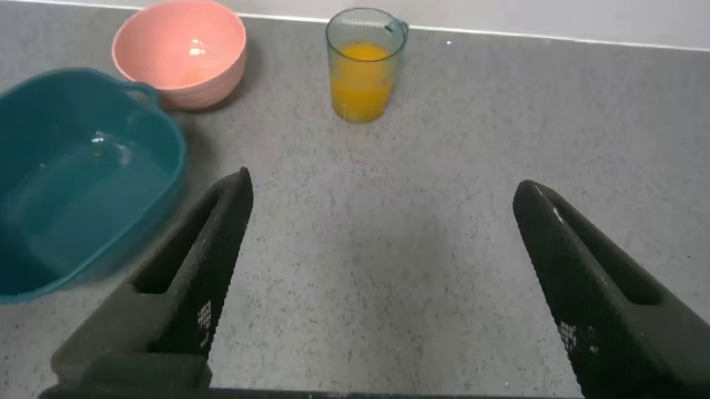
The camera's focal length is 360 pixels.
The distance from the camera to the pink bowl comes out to 46.4 centimetres.
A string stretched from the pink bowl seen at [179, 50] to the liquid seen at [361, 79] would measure 25.7 centimetres.
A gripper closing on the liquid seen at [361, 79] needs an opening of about 6.8 centimetres.
